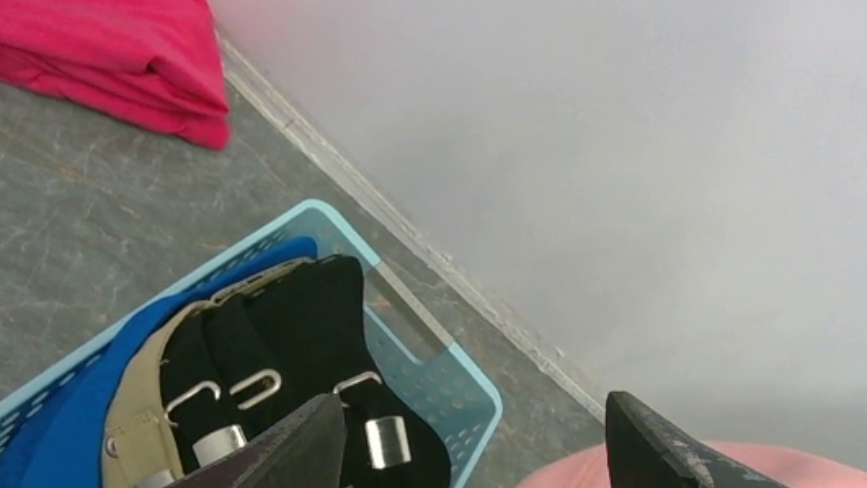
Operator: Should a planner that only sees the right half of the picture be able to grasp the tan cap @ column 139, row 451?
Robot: no
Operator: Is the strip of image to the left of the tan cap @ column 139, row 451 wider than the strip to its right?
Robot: no
